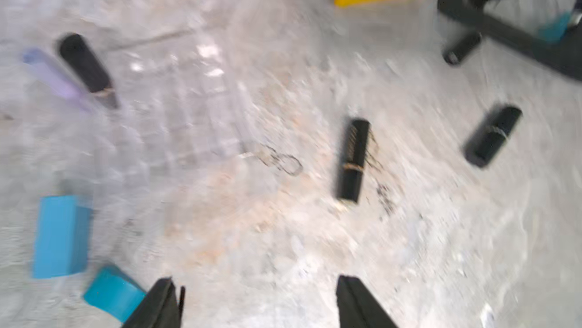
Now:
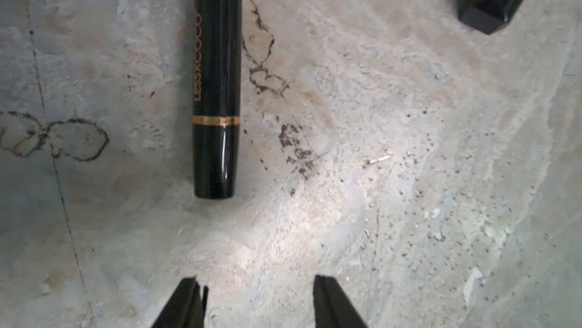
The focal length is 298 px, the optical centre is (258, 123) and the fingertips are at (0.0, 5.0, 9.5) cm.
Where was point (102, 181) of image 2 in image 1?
[295, 185]
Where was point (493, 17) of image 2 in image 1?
[483, 161]
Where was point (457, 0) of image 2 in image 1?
[464, 151]
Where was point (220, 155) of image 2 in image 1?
[356, 182]
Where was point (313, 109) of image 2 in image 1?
[394, 181]
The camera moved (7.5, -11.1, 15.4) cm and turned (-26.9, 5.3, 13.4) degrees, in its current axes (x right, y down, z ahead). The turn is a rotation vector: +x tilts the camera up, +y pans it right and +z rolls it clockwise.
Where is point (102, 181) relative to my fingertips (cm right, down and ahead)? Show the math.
Match in image 1: (295, 185)
Lens distortion: small
With the camera's turn undone = (295, 185) rotated by (26.9, -5.3, -13.4) degrees = (264, 36)
Disparity in x = 264 - 102 = 162 px
Pixels from centre = 264 - 258 = 6 px
Depth = (focal length * move right - pixels from centre * move ahead) / disparity = (298 * 7.5 - 6 * 15.4) / 162 = (2235 - 92.4) / 162 = 2142.6 / 162 = 13.2 cm
Right of the camera: about -6.8 cm
Down from the camera: about 2.4 cm
Offset = (right, down, depth) - fingertips = (-6.8, 2.4, 13.2) - (0.0, 5.0, 9.5) = (-6.8, -2.6, 3.7) cm
Between the fingers? no
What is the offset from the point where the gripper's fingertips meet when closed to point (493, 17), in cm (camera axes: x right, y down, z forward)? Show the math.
Match in image 1: (483, 161)
Lens distortion: small, but non-square pixels can throw off triangulation
Depth: about 13.5 cm
Right of the camera: about 10.7 cm
Down from the camera: about -4.5 cm
Offset = (right, down, depth) - fingertips = (10.7, -4.5, 13.5) - (0.0, 5.0, 9.5) = (10.7, -9.5, 4.0) cm
Between the fingers? no
